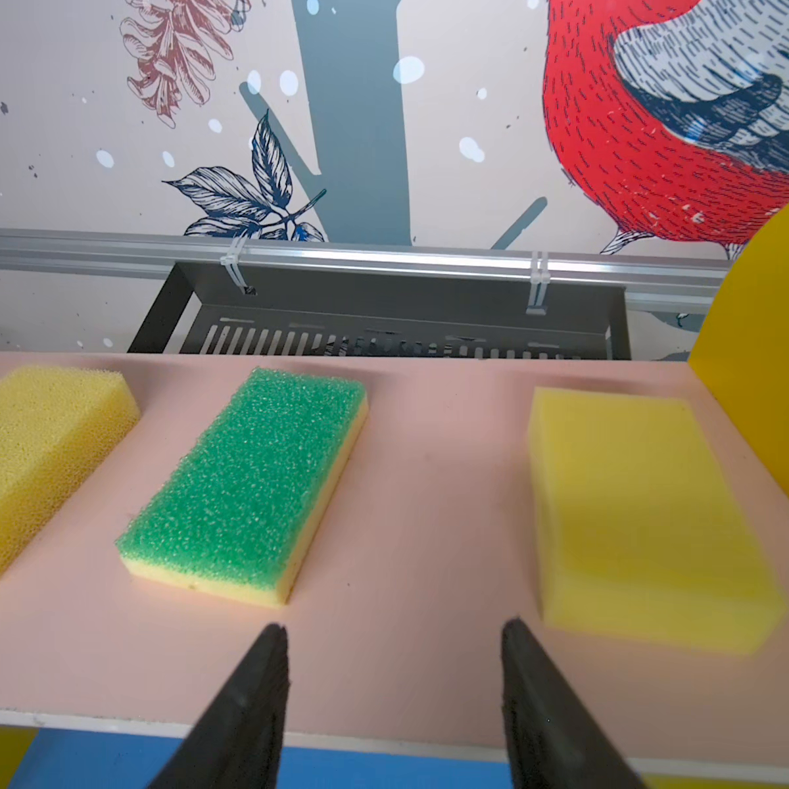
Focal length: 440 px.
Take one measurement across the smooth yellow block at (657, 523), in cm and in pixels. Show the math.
Physical size ≈ 10.2 cm
Opposite edges: (647, 642), (668, 398)
Apparent size = √((668 - 647)² + (642 - 398)²) = 245 px
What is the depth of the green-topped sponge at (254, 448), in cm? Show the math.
Physical size ≈ 11.1 cm
Opposite edges: (195, 587), (287, 372)
Apparent size = √((287 - 195)² + (587 - 372)²) = 234 px
Depth = focal length · physical size / apparent size = 440 · 11.1 / 234 = 20.9 cm
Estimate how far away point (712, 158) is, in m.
0.344
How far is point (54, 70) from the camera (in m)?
0.406
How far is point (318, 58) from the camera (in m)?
0.365
